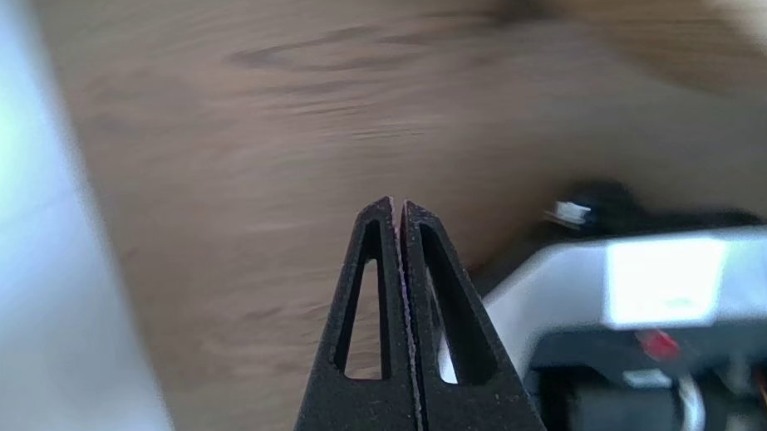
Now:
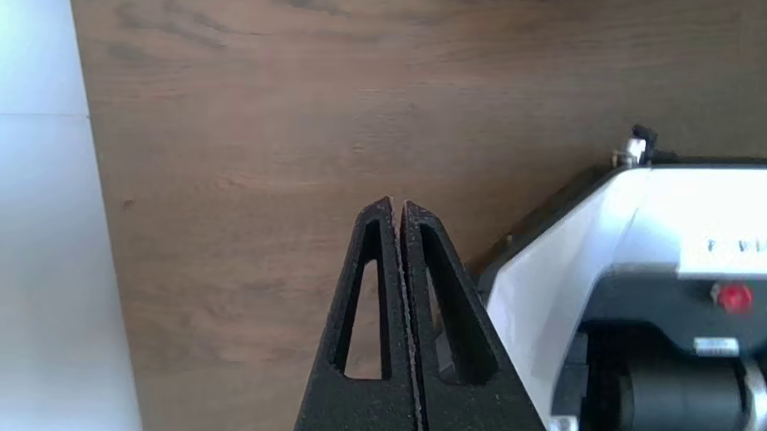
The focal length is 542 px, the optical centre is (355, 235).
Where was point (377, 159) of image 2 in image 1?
[351, 197]
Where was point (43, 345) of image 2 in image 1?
[75, 405]
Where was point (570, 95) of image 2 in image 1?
[527, 122]
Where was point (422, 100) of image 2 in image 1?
[387, 140]
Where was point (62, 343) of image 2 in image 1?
[92, 396]
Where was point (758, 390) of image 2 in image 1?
[691, 409]
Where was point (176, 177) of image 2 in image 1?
[170, 228]
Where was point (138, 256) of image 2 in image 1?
[147, 297]
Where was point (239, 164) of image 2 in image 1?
[225, 211]
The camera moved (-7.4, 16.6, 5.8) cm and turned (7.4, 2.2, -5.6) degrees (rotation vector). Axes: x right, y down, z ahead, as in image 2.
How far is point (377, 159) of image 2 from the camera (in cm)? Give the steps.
In image 1: (351, 197)
Lens distortion: small
Corrected for the turn = (351, 197) rotated by (-7.4, -2.2, 5.6) degrees = (330, 266)
Shift in y = 266 − 159 = 107 px
Pixels from centre = 266 − 235 = 31 px
Depth = (focal length × move down − pixels from centre × move ahead) ÷ shift = (542 × 16.6 − 31 × 5.8) ÷ 107 = (8997.2 − 179.8) ÷ 107 = 8817.4 ÷ 107 = 82.4 cm
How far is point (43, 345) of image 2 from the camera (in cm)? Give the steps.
In image 1: (75, 405)
Lens distortion: small
Corrected for the turn = (75, 405) rotated by (-7.4, -2.2, 5.6) degrees = (14, 458)
Shift in y = 458 − 345 = 113 px
Pixels from centre = 458 − 235 = 223 px
Depth = (focal length × move down − pixels from centre × move ahead) ÷ shift = (542 × 16.6 − 223 × 5.8) ÷ 113 = (8997.2 − 1293.4) ÷ 113 = 7703.8 ÷ 113 = 68.2 cm
